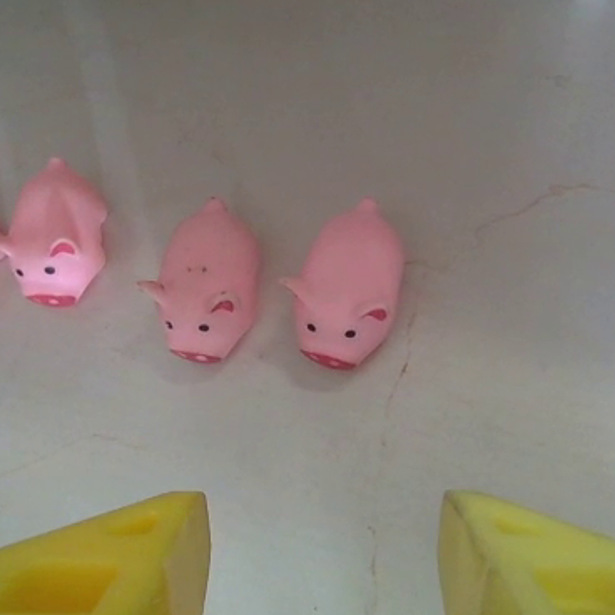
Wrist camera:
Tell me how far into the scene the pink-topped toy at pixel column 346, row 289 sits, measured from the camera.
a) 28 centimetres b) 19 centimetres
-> b)
